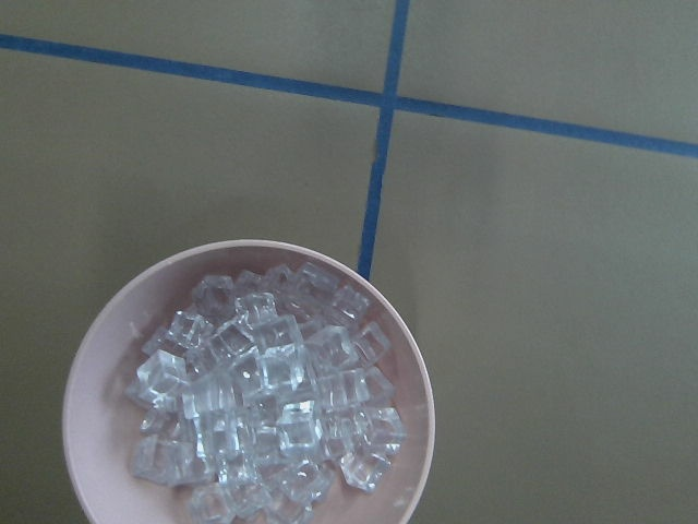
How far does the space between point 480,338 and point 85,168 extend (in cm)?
31.4

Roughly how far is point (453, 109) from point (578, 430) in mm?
258

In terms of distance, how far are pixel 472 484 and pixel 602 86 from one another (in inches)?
12.33

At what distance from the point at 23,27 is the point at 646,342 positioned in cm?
51.4

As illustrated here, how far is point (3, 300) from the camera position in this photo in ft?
1.19

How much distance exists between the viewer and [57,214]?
36.4cm

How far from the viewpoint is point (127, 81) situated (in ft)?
1.20

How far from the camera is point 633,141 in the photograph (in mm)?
379

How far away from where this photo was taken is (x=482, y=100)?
37.4 centimetres

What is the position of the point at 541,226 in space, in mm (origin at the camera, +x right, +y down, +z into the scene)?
(143, -25, 377)

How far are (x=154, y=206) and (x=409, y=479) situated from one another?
0.25 metres

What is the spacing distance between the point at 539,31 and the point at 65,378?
0.43m

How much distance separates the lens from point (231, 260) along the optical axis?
30.3cm

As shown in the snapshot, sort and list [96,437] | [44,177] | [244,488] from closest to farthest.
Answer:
1. [96,437]
2. [244,488]
3. [44,177]

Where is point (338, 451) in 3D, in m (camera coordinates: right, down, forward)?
(-0.007, 0.121, 0.319)

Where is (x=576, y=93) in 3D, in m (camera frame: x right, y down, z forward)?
(0.169, -0.125, 0.377)

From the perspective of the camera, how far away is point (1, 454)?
0.36m

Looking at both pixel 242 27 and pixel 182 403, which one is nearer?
pixel 182 403

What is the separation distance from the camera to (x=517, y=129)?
0.38 m

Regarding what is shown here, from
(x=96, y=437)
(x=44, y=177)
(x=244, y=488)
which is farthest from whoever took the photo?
(x=44, y=177)

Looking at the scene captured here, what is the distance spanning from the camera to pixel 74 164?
364 millimetres

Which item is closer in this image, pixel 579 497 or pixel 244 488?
pixel 244 488

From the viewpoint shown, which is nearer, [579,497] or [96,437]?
[96,437]
